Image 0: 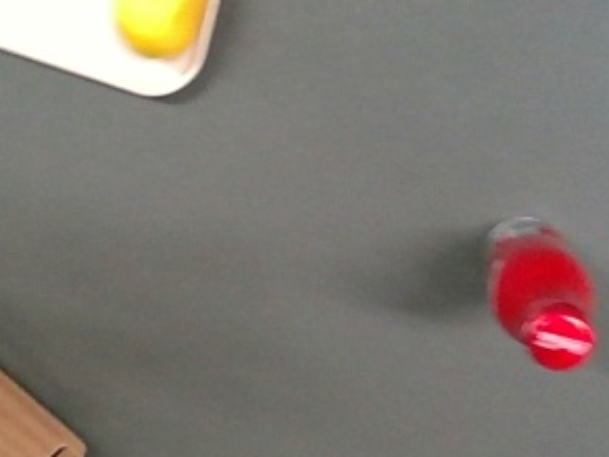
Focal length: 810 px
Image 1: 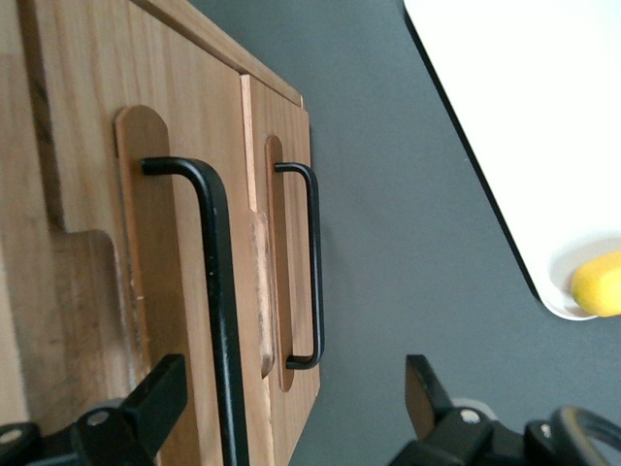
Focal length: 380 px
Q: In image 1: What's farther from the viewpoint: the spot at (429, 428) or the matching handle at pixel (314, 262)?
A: The matching handle at pixel (314, 262)
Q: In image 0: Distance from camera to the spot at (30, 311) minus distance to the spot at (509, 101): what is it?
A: 3.1 inches
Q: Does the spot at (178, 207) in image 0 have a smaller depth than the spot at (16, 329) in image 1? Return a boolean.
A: False
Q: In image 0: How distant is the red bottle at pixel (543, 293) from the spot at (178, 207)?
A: 10.8 inches
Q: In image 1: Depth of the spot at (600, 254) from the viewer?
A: 14.1 inches
